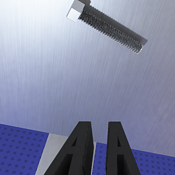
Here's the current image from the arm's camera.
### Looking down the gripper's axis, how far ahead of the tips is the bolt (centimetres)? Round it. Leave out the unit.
11

